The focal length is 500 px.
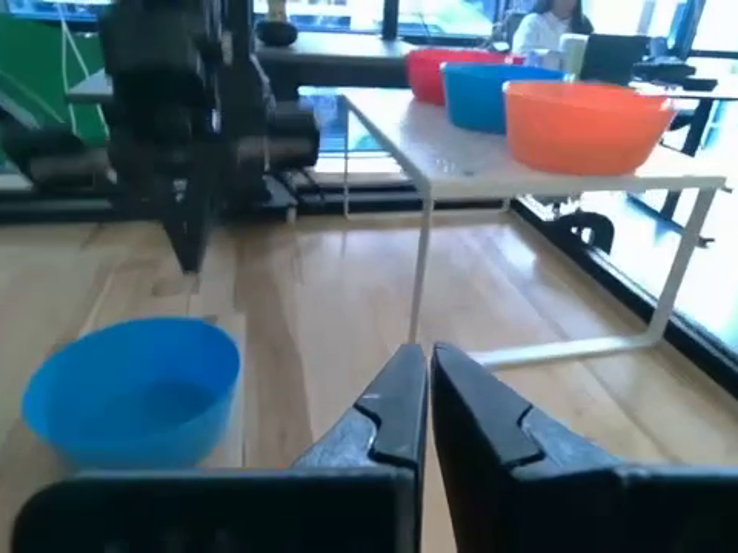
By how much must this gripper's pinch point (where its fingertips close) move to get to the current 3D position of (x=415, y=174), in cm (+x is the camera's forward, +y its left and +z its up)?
(22.3, -1.7, 8.6)

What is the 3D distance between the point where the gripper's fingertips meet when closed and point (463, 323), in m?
0.348

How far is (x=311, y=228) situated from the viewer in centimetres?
61.6

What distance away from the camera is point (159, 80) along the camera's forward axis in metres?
0.287

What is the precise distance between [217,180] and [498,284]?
11.83 inches

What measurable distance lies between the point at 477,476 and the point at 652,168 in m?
0.363

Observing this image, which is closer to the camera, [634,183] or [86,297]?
[634,183]

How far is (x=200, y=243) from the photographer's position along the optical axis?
1.047 ft

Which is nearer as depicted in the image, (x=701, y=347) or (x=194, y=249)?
(x=194, y=249)

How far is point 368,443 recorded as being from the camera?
0.064 meters

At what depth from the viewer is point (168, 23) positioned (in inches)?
10.75

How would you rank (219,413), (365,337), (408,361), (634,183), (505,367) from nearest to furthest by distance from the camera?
1. (408,361)
2. (219,413)
3. (634,183)
4. (505,367)
5. (365,337)

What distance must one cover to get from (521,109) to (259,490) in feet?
1.129

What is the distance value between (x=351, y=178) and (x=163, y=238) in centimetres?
27.2

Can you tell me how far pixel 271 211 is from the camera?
626mm

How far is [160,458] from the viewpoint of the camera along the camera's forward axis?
271mm

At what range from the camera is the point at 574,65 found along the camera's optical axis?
2160 millimetres

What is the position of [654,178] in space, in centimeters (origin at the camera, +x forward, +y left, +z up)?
(34.4, -19.8, 6.8)

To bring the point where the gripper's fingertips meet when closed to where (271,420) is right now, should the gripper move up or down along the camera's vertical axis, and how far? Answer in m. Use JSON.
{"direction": "down", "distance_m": 0.076}

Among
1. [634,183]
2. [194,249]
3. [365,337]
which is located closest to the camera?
[194,249]

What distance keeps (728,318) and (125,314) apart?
2171 millimetres

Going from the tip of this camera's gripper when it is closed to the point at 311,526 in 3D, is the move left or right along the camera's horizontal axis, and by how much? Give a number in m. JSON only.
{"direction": "left", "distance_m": 0.018}

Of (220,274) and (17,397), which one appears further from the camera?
(220,274)

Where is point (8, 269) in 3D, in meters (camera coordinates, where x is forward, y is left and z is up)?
(0.503, 0.352, 0.007)

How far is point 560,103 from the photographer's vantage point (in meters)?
0.314

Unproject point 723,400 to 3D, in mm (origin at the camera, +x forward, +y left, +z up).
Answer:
(368, -266, -93)

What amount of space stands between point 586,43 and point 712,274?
1.173 meters
